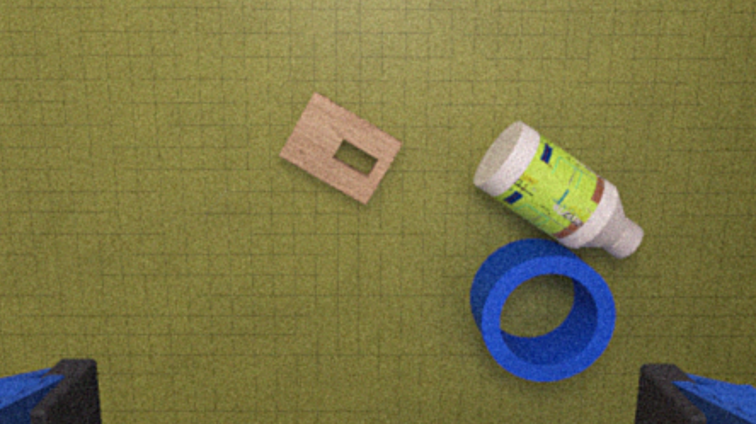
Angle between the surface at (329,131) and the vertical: 90°
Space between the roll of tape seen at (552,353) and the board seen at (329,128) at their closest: 11cm
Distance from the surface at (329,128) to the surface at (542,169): 16cm
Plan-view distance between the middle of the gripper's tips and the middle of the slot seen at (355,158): 1cm
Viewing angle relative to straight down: 14°
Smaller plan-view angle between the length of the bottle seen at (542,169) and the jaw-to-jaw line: 33°
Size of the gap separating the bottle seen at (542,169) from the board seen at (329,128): 6cm
